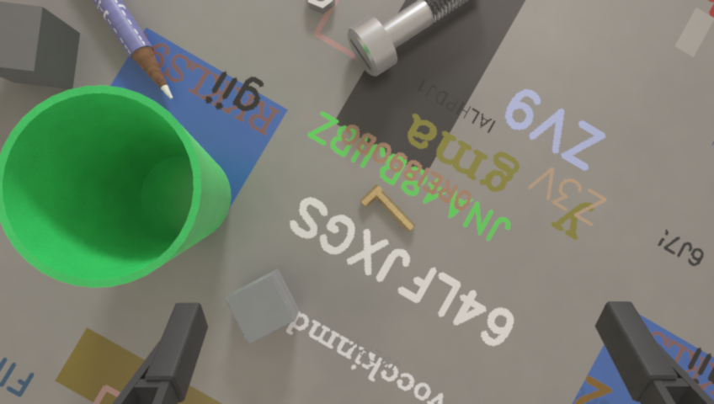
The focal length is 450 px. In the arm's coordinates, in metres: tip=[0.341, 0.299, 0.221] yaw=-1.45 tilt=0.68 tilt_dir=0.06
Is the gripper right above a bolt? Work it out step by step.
Bolt: at (388, 35)
Spot straight below the gripper: (363, 254)
Error right in the picture: about 0.013 m
Error up in the picture: about 0.121 m
Picture right, in the arm's axes = (cos(yaw), sin(yaw)) = (cos(-1.45), sin(-1.45)) = (0.121, -0.993)
Picture up, in the arm's axes = (-sin(yaw), cos(yaw)) = (0.993, 0.121)
Move = error right * picture right + error up * picture up = 0.013 * (0.121, -0.993) + 0.121 * (0.993, 0.121) = (0.122, 0.002) m
New position = tip + move = (0.341, 0.299) + (0.122, 0.002) = (0.463, 0.301) m
Distance to move = sqrt(0.122^2 + 0.002^2) = 0.122 m
Lined up (within 0.02 m)? 0.122 >= 0.02, so no
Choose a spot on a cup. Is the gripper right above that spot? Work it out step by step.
Cup: at (106, 187)
Spot straight below the gripper: (363, 254)
Error right in the picture: about -0.134 m
Error up in the picture: about 0.038 m
Picture right, in the arm's axes = (cos(yaw), sin(yaw)) = (cos(-1.45), sin(-1.45)) = (0.121, -0.993)
Picture up, in the arm's axes = (-sin(yaw), cos(yaw)) = (0.993, 0.121)
Move = error right * picture right + error up * picture up = -0.134 * (0.121, -0.993) + 0.038 * (0.993, 0.121) = (0.022, 0.138) m
New position = tip + move = (0.341, 0.299) + (0.022, 0.138) = (0.363, 0.437) m
Distance to move = sqrt(0.022^2 + 0.138^2) = 0.140 m
Lined up (within 0.02 m)? 0.140 >= 0.02, so no
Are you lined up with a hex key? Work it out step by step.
Hex key: at (388, 206)
Spot straight below the gripper: (363, 254)
Error right in the picture: about 0.015 m
Error up in the picture: about 0.028 m
Picture right, in the arm's axes = (cos(yaw), sin(yaw)) = (cos(-1.45), sin(-1.45)) = (0.121, -0.993)
Picture up, in the arm's axes = (-sin(yaw), cos(yaw)) = (0.993, 0.121)
Move = error right * picture right + error up * picture up = 0.015 * (0.121, -0.993) + 0.028 * (0.993, 0.121) = (0.030, -0.012) m
New position = tip + move = (0.341, 0.299) + (0.030, -0.012) = (0.371, 0.287) m
Distance to move = sqrt(0.030^2 + (-0.012)^2) = 0.032 m
Lined up (within 0.02 m)? 0.032 >= 0.02, so no
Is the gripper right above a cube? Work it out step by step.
Cube: at (263, 306)
Spot straight below the gripper: (363, 254)
Error right in the picture: about -0.055 m
Error up in the picture: about -0.026 m
Picture right, in the arm's axes = (cos(yaw), sin(yaw)) = (cos(-1.45), sin(-1.45)) = (0.121, -0.993)
Picture up, in the arm's axes = (-sin(yaw), cos(yaw)) = (0.993, 0.121)
Move = error right * picture right + error up * picture up = -0.055 * (0.121, -0.993) + (-0.026) * (0.993, 0.121) = (-0.032, 0.051) m
New position = tip + move = (0.341, 0.299) + (-0.032, 0.051) = (0.309, 0.350) m
Distance to move = sqrt((-0.032)^2 + 0.051^2) = 0.060 m
Lined up (within 0.02 m)? 0.060 >= 0.02, so no
